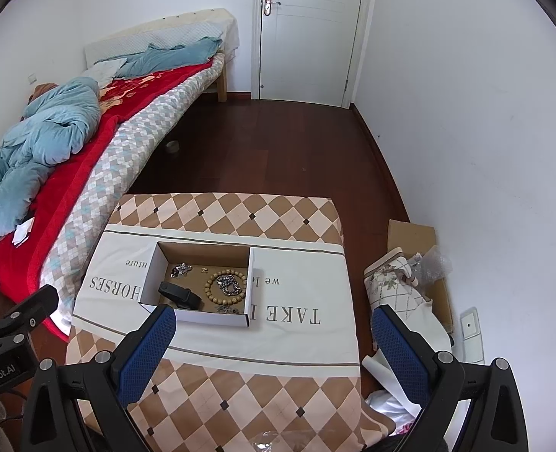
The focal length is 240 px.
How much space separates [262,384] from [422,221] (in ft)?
3.233

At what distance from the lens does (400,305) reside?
659mm

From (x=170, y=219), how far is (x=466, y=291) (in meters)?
0.933

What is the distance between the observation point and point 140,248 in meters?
0.457

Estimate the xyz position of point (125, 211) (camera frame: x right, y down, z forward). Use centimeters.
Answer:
(-39.5, -4.2, 52.0)

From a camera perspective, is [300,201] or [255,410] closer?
[255,410]

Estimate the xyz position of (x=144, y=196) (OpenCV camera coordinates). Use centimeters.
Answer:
(-35.2, -8.3, 55.3)

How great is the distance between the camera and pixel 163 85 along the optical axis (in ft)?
3.433

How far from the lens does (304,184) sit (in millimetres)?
1299

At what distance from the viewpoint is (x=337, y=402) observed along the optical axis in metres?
0.298

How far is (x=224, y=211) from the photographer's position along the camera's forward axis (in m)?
0.534

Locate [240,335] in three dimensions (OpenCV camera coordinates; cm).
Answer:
(-6.3, 18.4, 36.6)

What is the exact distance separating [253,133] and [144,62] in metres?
1.142

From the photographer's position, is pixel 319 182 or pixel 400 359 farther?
pixel 319 182

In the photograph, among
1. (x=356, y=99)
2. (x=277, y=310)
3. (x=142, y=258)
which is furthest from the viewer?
(x=356, y=99)

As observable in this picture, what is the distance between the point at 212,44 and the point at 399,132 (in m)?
1.515

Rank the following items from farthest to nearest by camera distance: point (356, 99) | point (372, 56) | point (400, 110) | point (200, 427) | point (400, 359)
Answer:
point (356, 99), point (372, 56), point (400, 110), point (200, 427), point (400, 359)

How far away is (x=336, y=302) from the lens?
0.416m

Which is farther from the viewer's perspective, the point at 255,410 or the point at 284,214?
the point at 284,214

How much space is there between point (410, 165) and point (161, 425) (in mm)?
1376

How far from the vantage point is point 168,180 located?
1.267 meters

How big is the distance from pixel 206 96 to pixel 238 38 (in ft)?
2.206

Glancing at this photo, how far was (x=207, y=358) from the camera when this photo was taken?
33.5 cm
